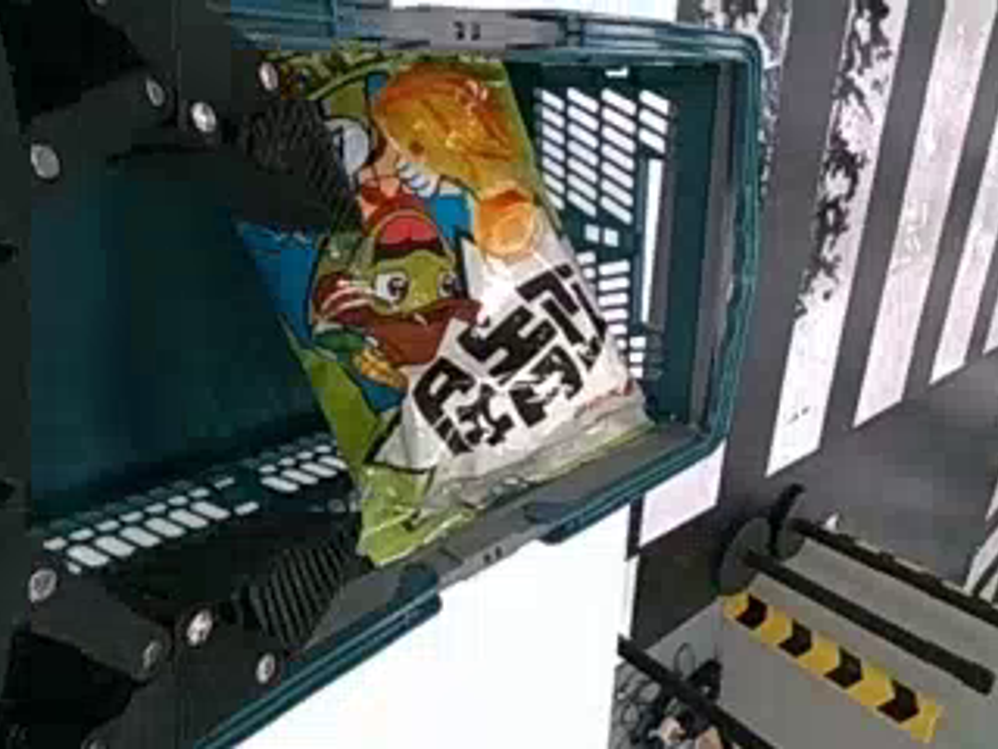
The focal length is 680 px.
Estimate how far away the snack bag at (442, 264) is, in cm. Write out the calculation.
Actual size ≈ 12.9 cm
Endpoints: (288, 329), (553, 218)
Apparent size = sqrt((553 - 288)^2 + (329 - 218)^2) = 287 px
Depth = focal length * actual size / apparent size = 680 * 12.9 / 287 = 30.6 cm
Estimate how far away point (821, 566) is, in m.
2.996
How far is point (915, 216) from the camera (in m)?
2.863
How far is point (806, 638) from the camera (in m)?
2.414
